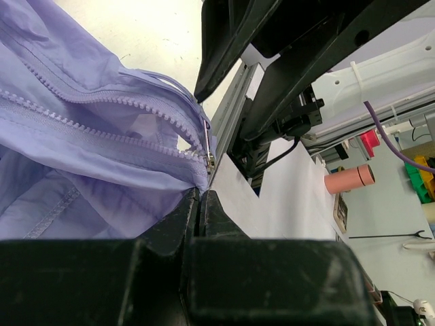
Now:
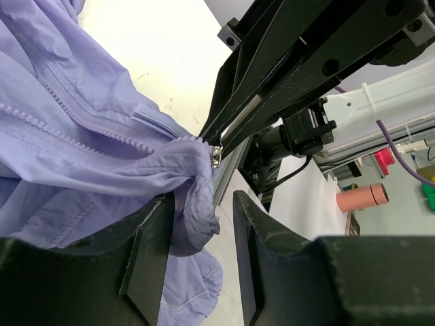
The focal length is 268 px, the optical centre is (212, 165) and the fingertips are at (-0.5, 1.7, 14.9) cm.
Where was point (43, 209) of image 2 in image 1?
[22, 199]
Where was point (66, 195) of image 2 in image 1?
[48, 185]
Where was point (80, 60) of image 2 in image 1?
[59, 40]
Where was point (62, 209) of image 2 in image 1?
[43, 199]
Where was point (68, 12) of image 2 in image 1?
out of view
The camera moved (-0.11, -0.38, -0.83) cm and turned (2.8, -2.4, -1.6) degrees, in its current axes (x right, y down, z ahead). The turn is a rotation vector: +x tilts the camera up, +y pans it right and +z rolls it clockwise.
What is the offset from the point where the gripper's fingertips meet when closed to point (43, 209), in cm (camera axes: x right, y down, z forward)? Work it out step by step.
Match in image 1: (22, 199)
Lens distortion: small
Corrected for the turn = (22, 199) rotated by (-2.8, 2.4, 1.6) degrees = (36, 206)
Parallax in x = 36 - 43 = -7 px, too small to triangulate
Depth by eye ≈ 18.4 cm
Right of the camera ≈ -11.8 cm
Down from the camera ≈ 3.0 cm
Offset = (right, down, depth) - fingertips = (-11.8, 3.0, 18.4) - (-0.5, 1.7, 14.9) = (-11.3, 1.3, 3.5) cm
Between the fingers? no
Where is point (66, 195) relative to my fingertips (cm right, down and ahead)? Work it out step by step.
Match in image 1: (48, 185)
Lens distortion: small
Corrected for the turn = (48, 185) rotated by (-2.8, 2.4, 1.6) degrees = (62, 193)
Parallax in x = 62 - 66 = -4 px, too small to triangulate
Depth by eye ≈ 19.6 cm
Right of the camera = (x - centre x) * depth / focal length = (66 - 212) * 19.6 / 268 = -10.7 cm
Down from the camera = (y - centre y) * depth / focal length = (195 - 165) * 19.6 / 268 = 2.2 cm
Offset = (right, down, depth) - fingertips = (-10.7, 2.2, 19.6) - (-0.5, 1.7, 14.9) = (-10.2, 0.5, 4.7) cm
Between the fingers? no
